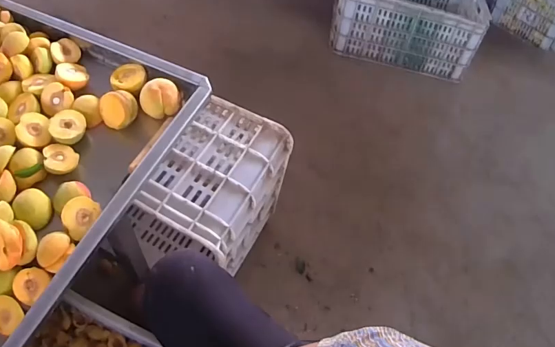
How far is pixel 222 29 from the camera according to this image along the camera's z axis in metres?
1.468

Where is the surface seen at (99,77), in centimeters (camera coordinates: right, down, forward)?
(-32.9, -17.4, 72.2)

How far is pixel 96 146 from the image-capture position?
0.668 meters

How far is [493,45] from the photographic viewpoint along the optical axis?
164.8 centimetres

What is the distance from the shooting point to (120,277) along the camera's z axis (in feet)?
3.158

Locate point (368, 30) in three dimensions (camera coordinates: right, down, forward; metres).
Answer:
(0.312, -0.466, 1.333)

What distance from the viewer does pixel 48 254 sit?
19.76 inches

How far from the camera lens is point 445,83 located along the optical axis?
4.746 ft

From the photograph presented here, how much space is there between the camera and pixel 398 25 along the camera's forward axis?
1280 mm

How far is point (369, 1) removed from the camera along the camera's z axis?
1241mm

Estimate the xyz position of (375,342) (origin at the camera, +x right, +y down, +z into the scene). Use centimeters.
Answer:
(9.5, 16.2, 37.3)

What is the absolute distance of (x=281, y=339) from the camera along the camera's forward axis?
1.727 ft
